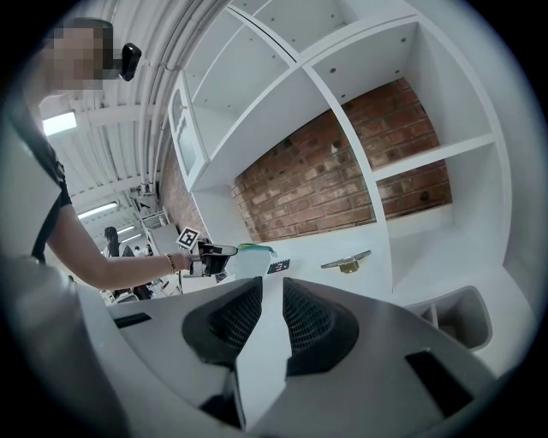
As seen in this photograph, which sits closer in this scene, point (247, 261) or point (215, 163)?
point (247, 261)

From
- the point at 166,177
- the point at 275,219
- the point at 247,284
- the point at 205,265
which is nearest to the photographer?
the point at 247,284

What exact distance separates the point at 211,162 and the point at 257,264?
41.2 cm

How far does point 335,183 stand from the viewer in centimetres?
49.8

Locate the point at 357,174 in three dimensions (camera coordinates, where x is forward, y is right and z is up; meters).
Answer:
(0.436, 0.324, 0.172)

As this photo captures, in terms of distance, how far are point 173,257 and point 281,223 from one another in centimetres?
54.1

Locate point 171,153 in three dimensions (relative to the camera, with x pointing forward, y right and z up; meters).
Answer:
(1.509, -1.504, 0.963)

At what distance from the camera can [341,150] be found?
43.9cm

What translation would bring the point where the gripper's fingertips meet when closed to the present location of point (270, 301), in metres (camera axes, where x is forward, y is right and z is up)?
(0.246, -0.003, -0.198)

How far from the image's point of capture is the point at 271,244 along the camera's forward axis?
702 mm

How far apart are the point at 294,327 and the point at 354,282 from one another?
0.301m

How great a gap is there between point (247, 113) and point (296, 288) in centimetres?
37.6

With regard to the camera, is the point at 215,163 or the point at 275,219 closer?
the point at 215,163

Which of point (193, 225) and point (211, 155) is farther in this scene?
point (193, 225)

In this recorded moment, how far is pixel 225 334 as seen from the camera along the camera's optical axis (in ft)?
0.198

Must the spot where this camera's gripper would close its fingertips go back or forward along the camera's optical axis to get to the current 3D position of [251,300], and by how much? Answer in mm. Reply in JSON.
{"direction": "back", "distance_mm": 18}

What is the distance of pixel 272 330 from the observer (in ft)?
0.765

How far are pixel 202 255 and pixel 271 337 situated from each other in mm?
296

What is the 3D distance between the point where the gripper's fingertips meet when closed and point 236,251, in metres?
0.324

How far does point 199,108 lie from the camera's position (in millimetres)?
424

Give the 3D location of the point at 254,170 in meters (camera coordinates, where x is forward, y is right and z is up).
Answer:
(0.719, -0.108, 0.277)

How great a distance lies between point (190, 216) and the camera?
1.651 metres

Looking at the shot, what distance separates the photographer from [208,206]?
67.6 cm

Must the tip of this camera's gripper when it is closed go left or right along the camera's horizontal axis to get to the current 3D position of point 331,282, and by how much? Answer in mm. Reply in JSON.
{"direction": "right", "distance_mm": 176}

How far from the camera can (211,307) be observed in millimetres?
60

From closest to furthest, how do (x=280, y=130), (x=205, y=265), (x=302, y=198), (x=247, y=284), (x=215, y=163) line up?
1. (x=247, y=284)
2. (x=205, y=265)
3. (x=280, y=130)
4. (x=215, y=163)
5. (x=302, y=198)

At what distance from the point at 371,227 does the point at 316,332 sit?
0.450 metres
